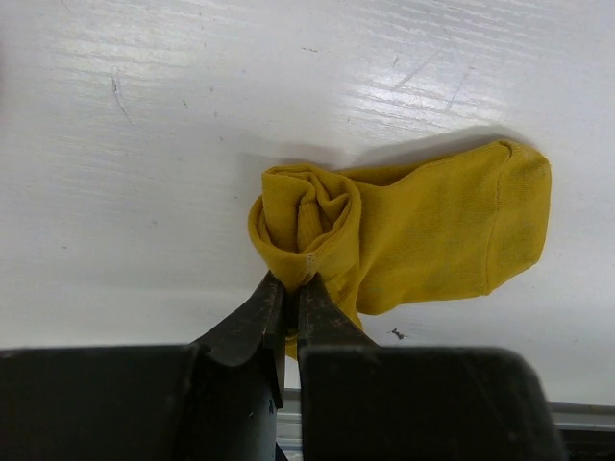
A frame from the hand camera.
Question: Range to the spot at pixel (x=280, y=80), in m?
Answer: 0.123m.

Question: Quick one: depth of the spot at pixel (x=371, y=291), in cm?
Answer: 18.1cm.

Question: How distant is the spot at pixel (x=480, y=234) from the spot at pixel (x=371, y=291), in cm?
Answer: 5.6cm.

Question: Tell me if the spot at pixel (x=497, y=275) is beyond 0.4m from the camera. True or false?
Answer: False.

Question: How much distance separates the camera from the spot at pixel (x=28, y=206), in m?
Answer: 0.151m.

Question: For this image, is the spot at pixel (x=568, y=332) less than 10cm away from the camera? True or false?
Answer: False.

